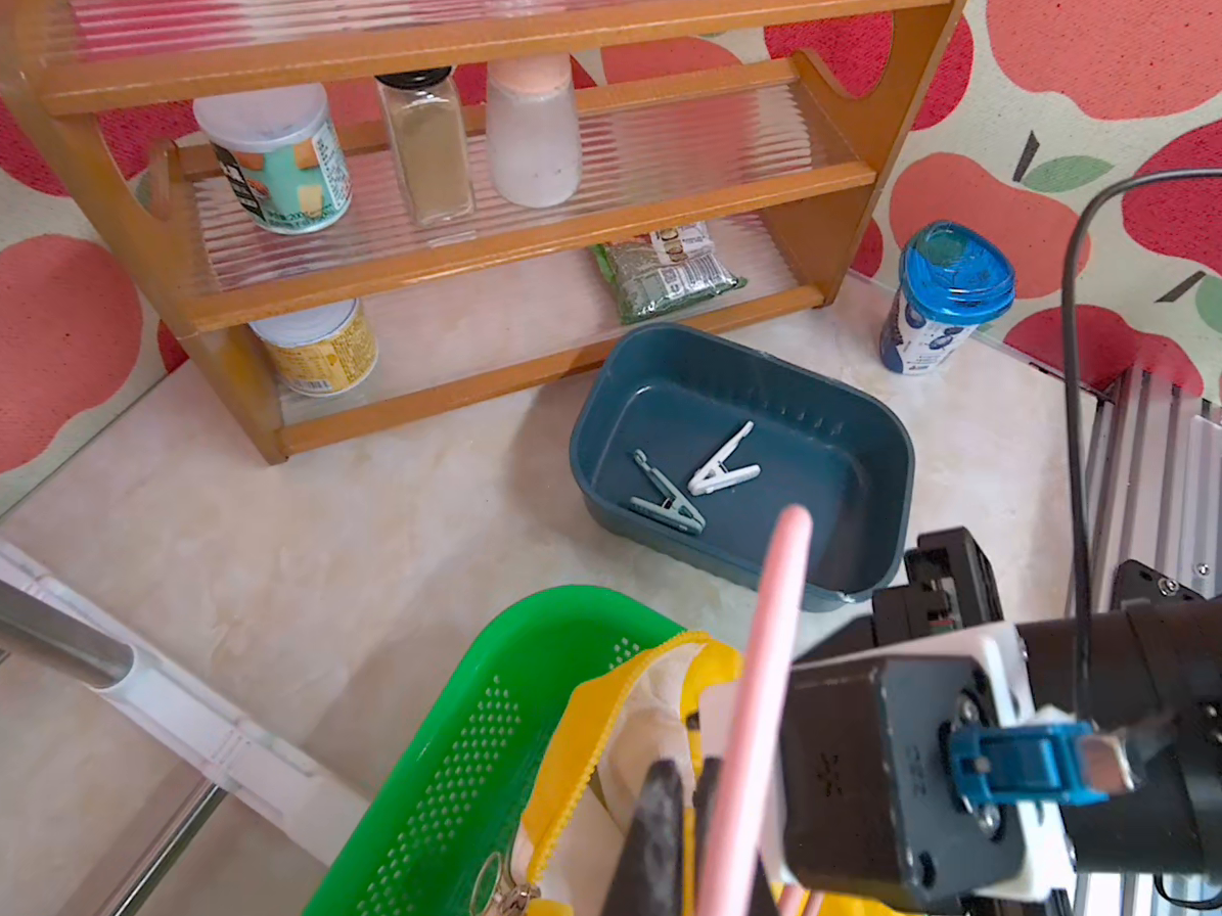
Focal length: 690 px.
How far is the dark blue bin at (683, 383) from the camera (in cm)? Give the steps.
Real size ≈ 17.2 cm
Opposite edges: (708, 569), (788, 362)
Apparent size = √((788 - 708)² + (569 - 362)²) = 222 px
Depth = focal length · real size / apparent size = 690 · 17.2 / 222 = 53.5 cm
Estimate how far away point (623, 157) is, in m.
0.514
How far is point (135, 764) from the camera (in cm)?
40.6
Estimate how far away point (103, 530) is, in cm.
47.0
